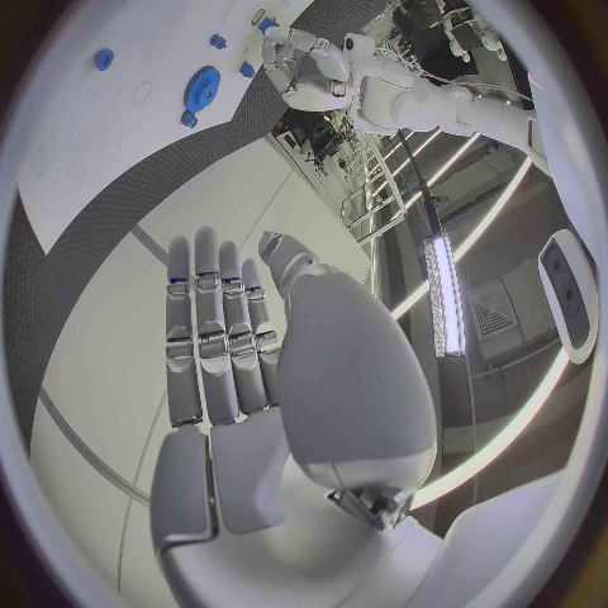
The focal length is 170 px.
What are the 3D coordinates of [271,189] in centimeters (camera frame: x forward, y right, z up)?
(124.8, -21.5, 73.9)

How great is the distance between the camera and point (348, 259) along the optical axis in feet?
4.743

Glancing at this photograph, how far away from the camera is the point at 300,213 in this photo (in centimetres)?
133.6

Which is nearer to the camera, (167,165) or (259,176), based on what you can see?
(167,165)

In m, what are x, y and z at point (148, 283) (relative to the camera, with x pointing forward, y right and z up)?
(0.778, -0.878, 0.102)

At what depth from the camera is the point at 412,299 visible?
141.7 centimetres

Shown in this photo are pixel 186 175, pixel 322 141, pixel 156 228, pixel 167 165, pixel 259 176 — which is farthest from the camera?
pixel 322 141

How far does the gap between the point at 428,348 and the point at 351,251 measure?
1566mm

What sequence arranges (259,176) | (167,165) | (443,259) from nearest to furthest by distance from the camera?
(167,165), (443,259), (259,176)

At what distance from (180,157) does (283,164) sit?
1.175 meters

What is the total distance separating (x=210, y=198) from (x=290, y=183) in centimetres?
64.1

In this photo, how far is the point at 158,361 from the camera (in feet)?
2.959

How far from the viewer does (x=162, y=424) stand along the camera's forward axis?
89.5 cm

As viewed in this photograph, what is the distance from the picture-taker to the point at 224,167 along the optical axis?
999mm

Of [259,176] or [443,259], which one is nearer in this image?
[443,259]

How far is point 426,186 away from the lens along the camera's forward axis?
1.802 ft

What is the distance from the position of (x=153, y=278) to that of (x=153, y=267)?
0.049 metres

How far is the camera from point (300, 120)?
1.440 m

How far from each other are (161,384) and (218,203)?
3.585ft

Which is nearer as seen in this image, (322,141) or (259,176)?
(259,176)

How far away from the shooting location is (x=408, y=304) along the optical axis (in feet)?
4.701

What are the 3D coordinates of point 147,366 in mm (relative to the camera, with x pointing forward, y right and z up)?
(845, -996, -328)

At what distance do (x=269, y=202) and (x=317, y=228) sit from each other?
1.416ft
